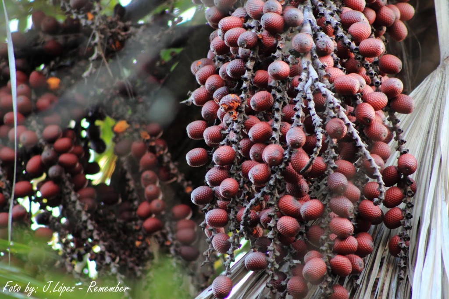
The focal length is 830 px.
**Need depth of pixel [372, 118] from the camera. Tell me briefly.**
About 1.47 meters from the camera.

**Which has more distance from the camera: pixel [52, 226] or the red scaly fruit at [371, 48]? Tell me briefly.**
Pixel [52, 226], by depth.

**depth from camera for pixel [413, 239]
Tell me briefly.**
1.51 meters, roughly.

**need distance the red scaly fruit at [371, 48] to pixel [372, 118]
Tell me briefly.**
Looks like 0.15 meters.

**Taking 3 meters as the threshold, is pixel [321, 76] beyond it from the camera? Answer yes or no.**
No

